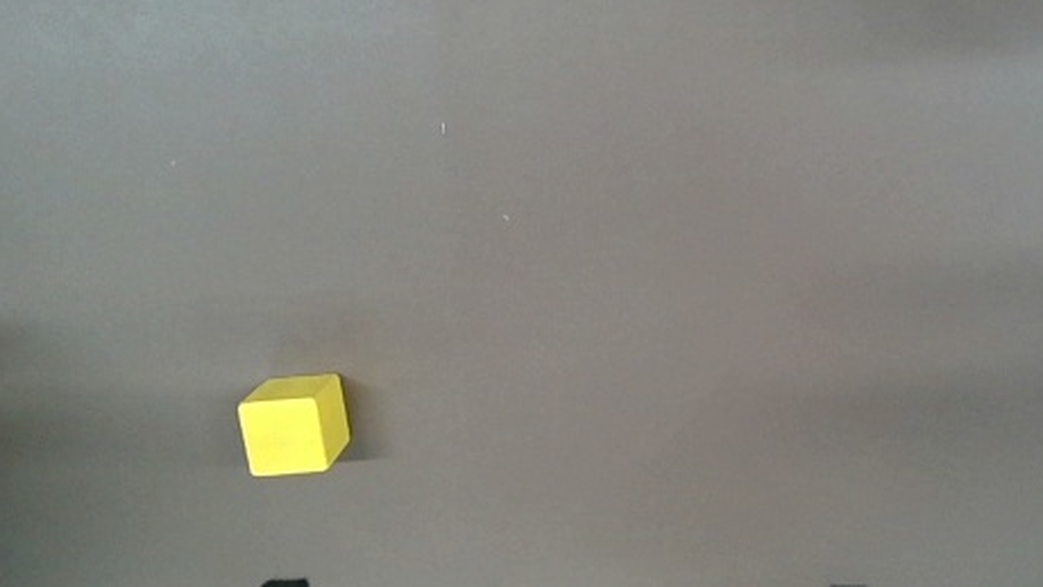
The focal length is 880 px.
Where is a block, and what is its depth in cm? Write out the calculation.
Location: (293, 427)
Endpoints: (241, 431), (347, 420)
Size in the image = √((347 - 241)² + (431 - 420)²) = 107 px
True size ≈ 6.4 cm
Distance = focal length · true size / size in the image = 880 · 6.4 / 107 = 52.6 cm
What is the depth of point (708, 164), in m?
0.557
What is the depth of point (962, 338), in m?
0.584
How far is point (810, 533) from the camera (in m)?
0.614
